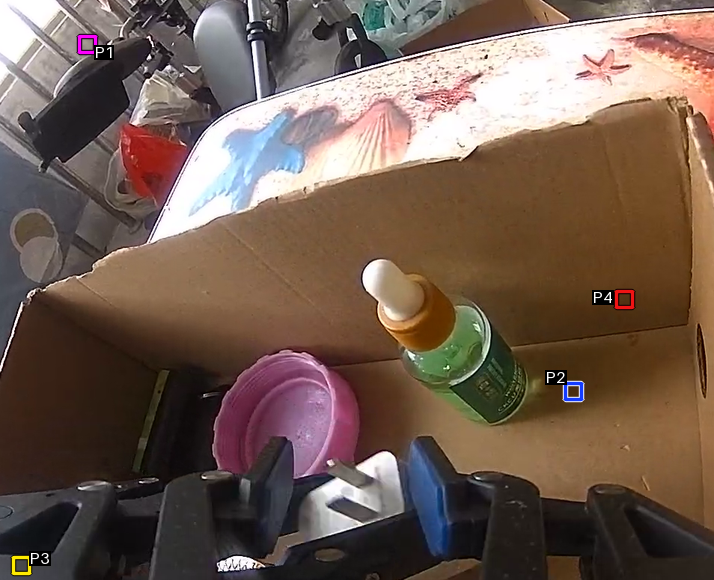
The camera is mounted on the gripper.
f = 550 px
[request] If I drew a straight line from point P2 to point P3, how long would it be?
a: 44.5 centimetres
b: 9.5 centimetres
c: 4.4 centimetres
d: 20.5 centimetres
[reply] d
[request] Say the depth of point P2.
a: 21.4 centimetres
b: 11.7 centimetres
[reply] a
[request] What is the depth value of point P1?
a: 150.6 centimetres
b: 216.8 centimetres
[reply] a
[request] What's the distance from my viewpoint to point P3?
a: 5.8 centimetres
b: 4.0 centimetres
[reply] a
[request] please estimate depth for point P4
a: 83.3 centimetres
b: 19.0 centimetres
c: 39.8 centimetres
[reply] b
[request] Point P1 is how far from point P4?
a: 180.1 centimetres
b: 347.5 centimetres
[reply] a
